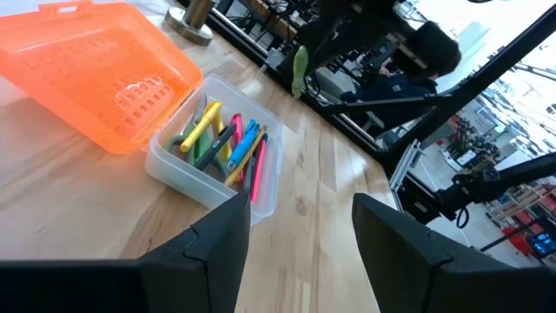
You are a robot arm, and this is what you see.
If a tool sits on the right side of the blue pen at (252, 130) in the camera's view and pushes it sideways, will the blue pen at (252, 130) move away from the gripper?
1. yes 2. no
1.
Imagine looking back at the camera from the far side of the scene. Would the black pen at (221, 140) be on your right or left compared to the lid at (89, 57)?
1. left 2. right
1.
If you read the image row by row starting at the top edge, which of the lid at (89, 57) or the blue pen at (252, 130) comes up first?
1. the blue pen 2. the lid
2.
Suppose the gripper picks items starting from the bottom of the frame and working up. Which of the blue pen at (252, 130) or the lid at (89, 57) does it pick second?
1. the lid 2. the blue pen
1.
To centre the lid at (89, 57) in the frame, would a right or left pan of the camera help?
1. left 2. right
1.
